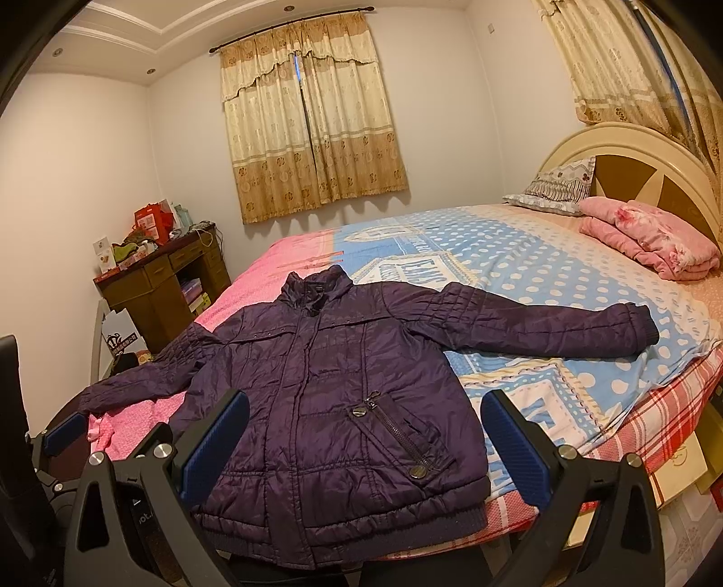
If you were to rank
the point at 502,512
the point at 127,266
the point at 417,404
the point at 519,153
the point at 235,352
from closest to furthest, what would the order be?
the point at 502,512 → the point at 417,404 → the point at 235,352 → the point at 127,266 → the point at 519,153

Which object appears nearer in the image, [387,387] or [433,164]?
[387,387]

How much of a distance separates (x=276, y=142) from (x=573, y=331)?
240.5cm

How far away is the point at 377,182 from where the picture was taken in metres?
2.08

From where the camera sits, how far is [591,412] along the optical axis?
0.777ft

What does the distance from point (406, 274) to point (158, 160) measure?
9.292ft

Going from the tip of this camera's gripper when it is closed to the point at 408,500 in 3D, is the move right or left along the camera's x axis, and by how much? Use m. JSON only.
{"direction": "right", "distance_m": 0.036}

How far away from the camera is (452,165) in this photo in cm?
201.7

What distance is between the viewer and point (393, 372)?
0.38 m

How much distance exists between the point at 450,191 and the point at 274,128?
159.1cm

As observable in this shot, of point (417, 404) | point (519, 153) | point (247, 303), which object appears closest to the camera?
point (417, 404)

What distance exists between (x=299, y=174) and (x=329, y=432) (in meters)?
2.24

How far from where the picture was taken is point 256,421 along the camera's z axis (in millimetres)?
289

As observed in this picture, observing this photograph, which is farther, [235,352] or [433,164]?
[433,164]

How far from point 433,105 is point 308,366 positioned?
7.732 ft

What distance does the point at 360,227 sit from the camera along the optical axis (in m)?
1.38

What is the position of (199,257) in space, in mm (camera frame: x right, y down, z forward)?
(-1387, -430, 2019)

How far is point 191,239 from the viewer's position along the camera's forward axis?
74.18 inches

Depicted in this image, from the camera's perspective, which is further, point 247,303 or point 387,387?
point 247,303

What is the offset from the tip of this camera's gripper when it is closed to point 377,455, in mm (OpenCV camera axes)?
(11, 108, 119)

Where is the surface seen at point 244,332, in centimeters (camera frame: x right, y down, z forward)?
(-22.9, 4.5, 49.7)

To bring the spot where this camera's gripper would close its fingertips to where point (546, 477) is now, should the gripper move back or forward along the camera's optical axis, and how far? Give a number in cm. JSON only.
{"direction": "back", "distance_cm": 7.1}

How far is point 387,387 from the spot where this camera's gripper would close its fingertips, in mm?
235

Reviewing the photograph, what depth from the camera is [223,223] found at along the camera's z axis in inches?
88.94

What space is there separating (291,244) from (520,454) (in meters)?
1.34

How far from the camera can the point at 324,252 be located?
1039 mm

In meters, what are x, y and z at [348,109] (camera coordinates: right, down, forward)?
(-0.129, -1.631, 1.855)
